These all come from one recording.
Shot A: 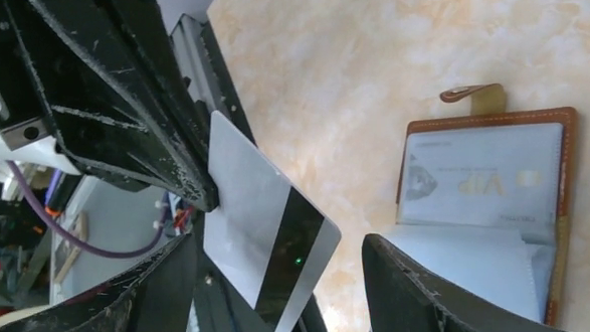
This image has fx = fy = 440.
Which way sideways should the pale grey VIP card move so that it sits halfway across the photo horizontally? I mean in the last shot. left
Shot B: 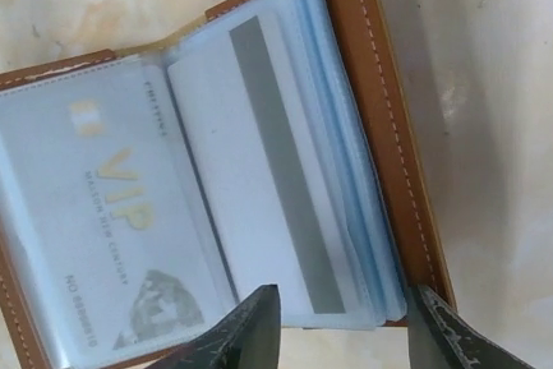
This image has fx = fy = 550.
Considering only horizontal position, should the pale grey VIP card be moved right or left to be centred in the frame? right
